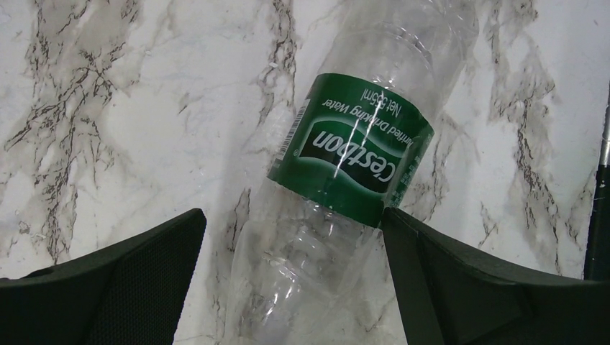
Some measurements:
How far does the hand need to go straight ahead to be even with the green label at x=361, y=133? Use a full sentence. Along the gripper's pointing direction, the green label at x=361, y=133 lies ahead of the fingertips by 1.2 cm.
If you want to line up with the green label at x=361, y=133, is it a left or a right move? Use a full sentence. For alignment with the green label at x=361, y=133, the direction of travel is right.
